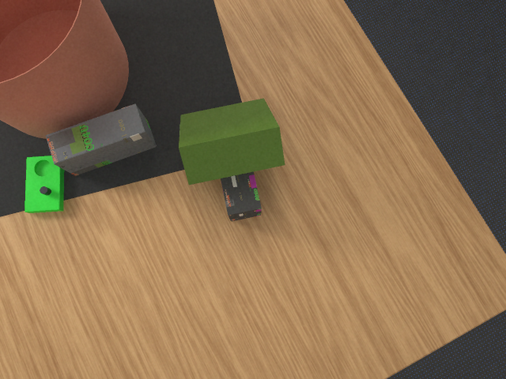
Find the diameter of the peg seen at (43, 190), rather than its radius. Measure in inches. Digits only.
0.4
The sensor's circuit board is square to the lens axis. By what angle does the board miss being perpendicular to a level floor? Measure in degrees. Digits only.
79
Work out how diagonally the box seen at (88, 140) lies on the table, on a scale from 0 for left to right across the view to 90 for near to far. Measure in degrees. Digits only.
21
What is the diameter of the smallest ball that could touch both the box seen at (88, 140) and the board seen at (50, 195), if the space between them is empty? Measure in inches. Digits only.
0.3
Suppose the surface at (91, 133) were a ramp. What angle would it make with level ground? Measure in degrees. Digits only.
0
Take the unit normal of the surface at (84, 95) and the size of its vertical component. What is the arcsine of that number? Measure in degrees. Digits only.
1
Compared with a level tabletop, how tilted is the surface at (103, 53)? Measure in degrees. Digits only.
89
